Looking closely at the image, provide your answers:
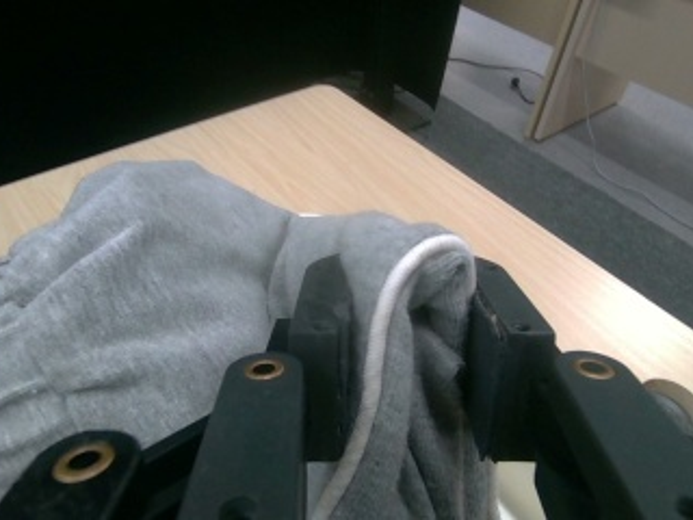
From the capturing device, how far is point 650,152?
5.539ft

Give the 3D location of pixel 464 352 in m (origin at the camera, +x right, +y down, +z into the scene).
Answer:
(0.023, 0.018, 0.090)

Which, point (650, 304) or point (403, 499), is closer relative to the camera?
point (403, 499)

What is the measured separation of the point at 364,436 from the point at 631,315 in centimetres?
39.8

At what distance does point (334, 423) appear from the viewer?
3.01 inches

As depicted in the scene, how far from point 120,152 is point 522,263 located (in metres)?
0.44

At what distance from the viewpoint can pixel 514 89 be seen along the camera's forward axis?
6.376 ft

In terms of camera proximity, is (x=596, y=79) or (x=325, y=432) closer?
(x=325, y=432)

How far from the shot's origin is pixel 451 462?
0.09 meters

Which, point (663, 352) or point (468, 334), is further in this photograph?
point (663, 352)

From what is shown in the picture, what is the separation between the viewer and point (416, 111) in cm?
177.8

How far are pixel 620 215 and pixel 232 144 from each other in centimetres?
136.5

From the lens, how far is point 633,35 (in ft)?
4.30

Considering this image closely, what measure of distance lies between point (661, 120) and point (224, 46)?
1720mm

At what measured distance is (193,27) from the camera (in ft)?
3.12

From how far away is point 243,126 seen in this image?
1.847 ft

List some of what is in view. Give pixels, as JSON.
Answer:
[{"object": "fabric", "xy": [115, 282]}, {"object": "white cord", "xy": [382, 317]}]

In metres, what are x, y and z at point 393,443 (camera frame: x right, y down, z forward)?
(0.008, 0.031, 0.081)
